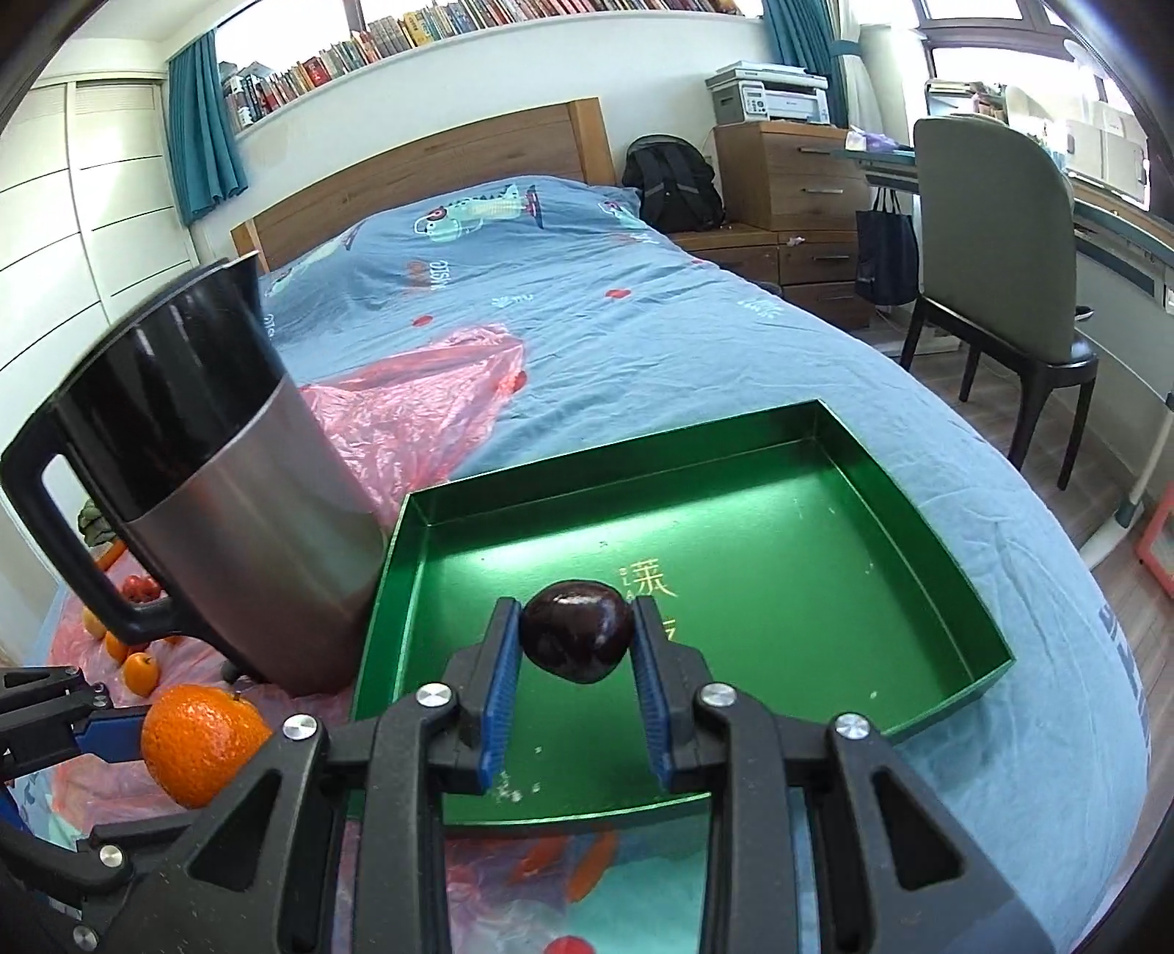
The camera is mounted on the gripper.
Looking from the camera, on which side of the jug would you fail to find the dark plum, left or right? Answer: Left
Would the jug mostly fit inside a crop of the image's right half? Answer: No
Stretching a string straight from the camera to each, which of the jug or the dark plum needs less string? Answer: The dark plum
